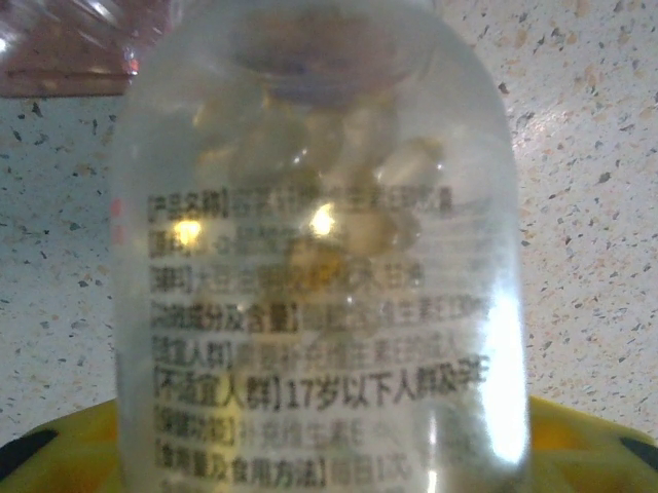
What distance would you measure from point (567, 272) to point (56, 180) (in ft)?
0.544

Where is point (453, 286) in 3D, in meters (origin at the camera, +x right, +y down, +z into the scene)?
(0.016, 0.005, 0.053)

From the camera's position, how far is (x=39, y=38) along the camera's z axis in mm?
91

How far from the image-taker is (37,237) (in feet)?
0.376

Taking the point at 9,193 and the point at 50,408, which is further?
the point at 50,408

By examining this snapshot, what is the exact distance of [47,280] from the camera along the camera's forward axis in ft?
0.398

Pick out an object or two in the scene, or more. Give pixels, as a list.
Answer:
- clear bottle [319, 258]

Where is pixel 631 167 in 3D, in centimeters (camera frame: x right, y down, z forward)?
(9.6, -2.5, 12.5)

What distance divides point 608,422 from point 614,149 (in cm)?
9.0

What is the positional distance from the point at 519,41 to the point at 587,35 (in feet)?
0.061

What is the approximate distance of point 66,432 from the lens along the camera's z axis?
6.3cm

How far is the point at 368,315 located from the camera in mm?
49

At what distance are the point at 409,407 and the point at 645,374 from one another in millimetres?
186

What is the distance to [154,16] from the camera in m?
0.092

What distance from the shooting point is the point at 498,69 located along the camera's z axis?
106mm

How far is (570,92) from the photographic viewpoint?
11.1 centimetres

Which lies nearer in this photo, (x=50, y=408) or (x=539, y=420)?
(x=539, y=420)

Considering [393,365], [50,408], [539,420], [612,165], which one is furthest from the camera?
[50,408]
